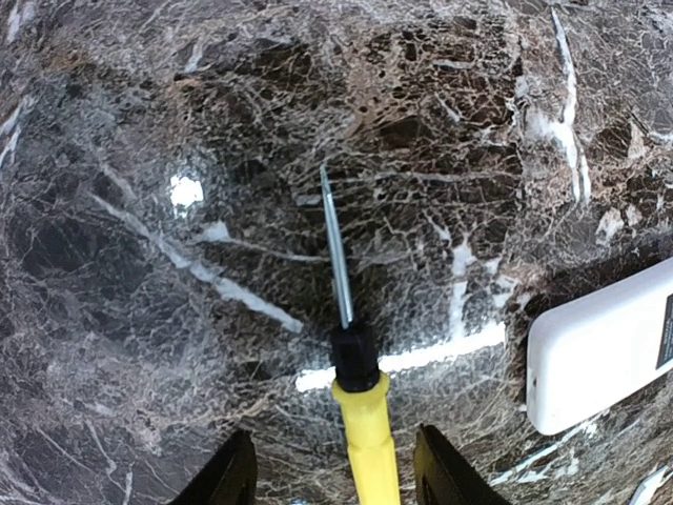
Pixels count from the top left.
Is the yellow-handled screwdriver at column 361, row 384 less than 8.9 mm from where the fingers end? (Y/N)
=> N.
